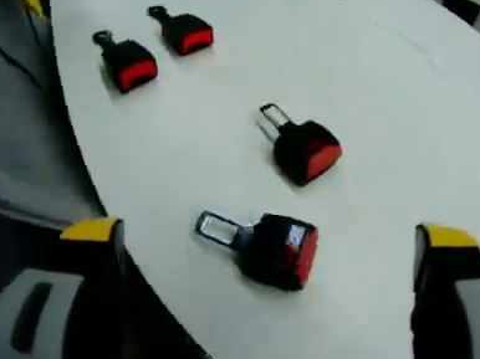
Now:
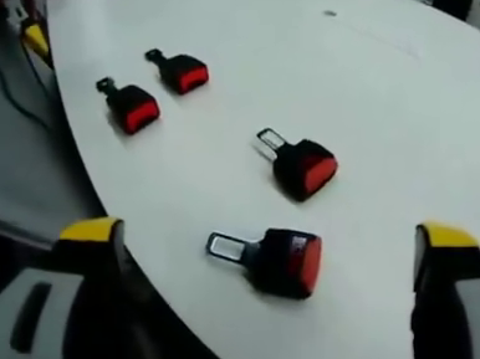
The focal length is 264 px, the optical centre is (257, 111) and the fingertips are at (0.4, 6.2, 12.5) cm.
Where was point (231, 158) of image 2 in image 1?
[229, 131]
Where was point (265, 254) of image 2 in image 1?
[257, 240]
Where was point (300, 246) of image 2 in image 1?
[297, 236]
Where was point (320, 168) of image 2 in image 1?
[324, 154]
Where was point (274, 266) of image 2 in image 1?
[266, 253]
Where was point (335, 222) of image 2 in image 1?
[333, 213]
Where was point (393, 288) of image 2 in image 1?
[389, 288]
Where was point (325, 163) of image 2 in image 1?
[329, 149]
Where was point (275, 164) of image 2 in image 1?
[276, 143]
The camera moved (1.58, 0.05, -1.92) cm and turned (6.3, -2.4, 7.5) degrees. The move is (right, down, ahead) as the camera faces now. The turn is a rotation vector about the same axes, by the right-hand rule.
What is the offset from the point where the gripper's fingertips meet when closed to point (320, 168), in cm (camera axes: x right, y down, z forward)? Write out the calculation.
Match in image 1: (324, 154)
Lens distortion: small
With the camera's turn undone = (324, 154) rotated by (-6.3, 2.4, -7.5) degrees = (345, 175)
Parallax in x = 345 − 320 = 25 px
Pixels from centre = 345 − 257 = 88 px
Depth = (focal length × move right − pixels from centre × move ahead) / parallax = (264 × 1.58 − 88 × (-1.92)) / 25 = (417.12 − (-168.96)) / 25 = 586.08 / 25 = 23.4 cm
Right of the camera ≈ 5.8 cm
Down from the camera ≈ 5.2 cm
From the fingertips = (right, down, depth) − fingertips = (5.8, 5.2, 23.4) − (0.4, 6.2, 12.5) = (5.4, -1.0, 10.9) cm
Between the fingers? no
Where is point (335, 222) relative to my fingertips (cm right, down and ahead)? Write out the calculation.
Match in image 1: (333, 213)
Lens distortion: large, but it has little effect on this depth
With the camera's turn undone = (333, 213) rotated by (-6.3, 2.4, -7.5) degrees = (365, 237)
Parallax in x = 365 − 335 = 30 px
Pixels from centre = 365 − 257 = 108 px
Depth = (focal length × move right − pixels from centre × move ahead) / parallax = (264 × 1.58 − 108 × (-1.92)) / 30 = (417.12 − (-207.36)) / 30 = 624.48 / 30 = 20.8 cm
Right of the camera ≈ 6.8 cm
Down from the camera ≈ 9.7 cm
From the fingertips = (right, down, depth) − fingertips = (6.8, 9.7, 20.8) − (0.4, 6.2, 12.5) = (6.4, 3.5, 8.3) cm
Between the fingers? no
